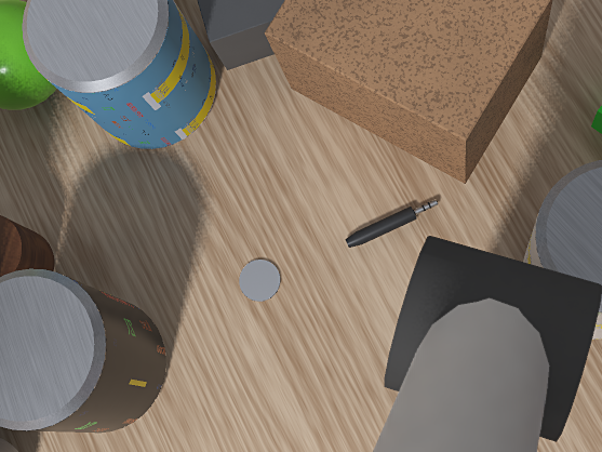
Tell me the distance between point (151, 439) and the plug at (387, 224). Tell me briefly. approx 0.173 meters
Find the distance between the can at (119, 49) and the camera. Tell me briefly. I'd say 0.506 meters.
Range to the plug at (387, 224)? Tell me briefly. Around 0.574 meters.
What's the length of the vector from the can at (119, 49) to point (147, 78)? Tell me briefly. Straight line: 0.020 meters.
